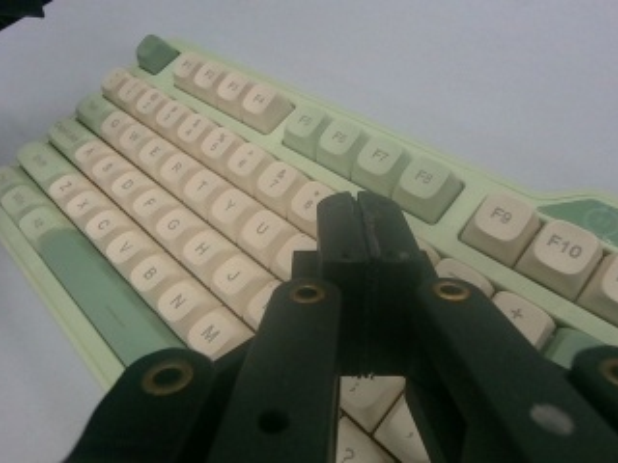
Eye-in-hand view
the spot at (49, 340) distance to camera	7.3 in
the spot at (304, 47) distance from lens	10.5 in
d(the spot at (479, 205), the spot at (389, 217))	1.8 in
farther one between the spot at (261, 176) and the spot at (286, 350)	the spot at (261, 176)
extra depth of the spot at (12, 81) over the spot at (479, 205)	7.6 in
depth of the spot at (389, 217)	3.9 in
